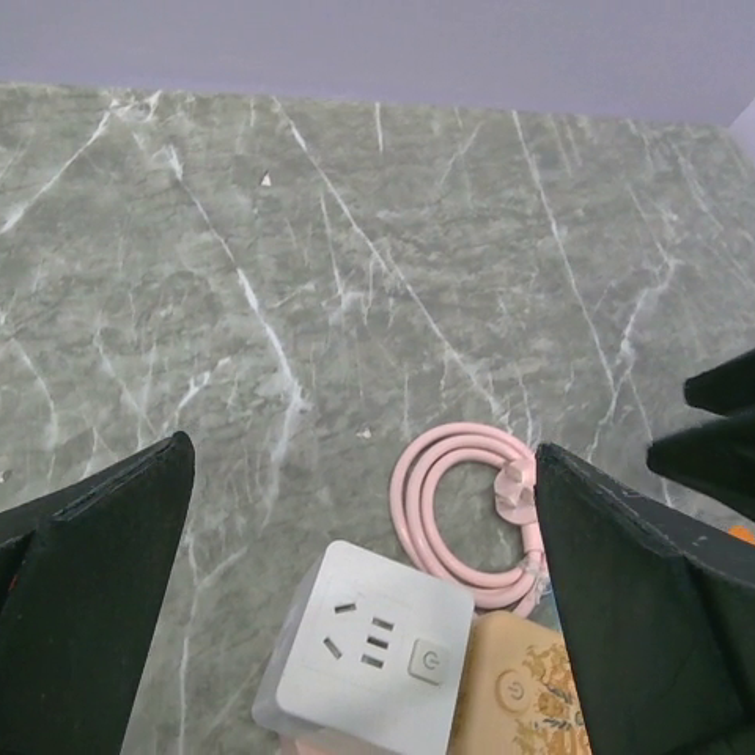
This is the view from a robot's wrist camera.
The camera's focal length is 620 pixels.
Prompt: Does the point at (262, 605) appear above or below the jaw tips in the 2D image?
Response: In the 2D image, the point at (262, 605) is below the jaw tips.

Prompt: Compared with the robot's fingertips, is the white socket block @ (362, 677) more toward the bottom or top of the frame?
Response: The white socket block @ (362, 677) is nearer the bottom of the frame than the robot's fingertips.

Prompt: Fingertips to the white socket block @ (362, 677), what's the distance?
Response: 9.4cm in a straight line.

